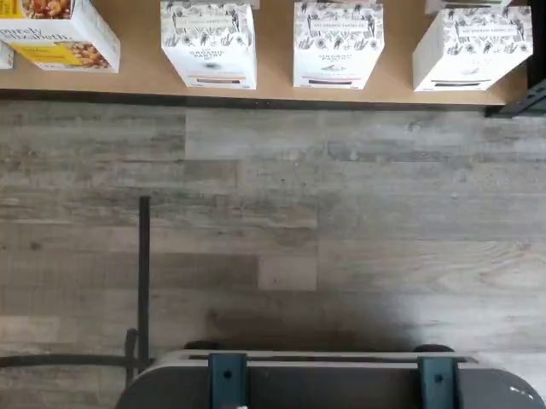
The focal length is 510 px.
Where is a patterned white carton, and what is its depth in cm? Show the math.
Position in the image: (338, 36)
Endpoints: (293, 45), (384, 45)
Size in pixels = 384 - 293 = 91 px
Real size ≈ 12.2 cm
Distance = focal length * real size / size in pixels = 510 * 12.2 / 91 = 68.4 cm
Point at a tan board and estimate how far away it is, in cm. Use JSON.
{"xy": [147, 72], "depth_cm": 88.5}
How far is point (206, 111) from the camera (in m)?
0.955
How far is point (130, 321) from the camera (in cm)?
92.8
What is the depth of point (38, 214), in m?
0.945
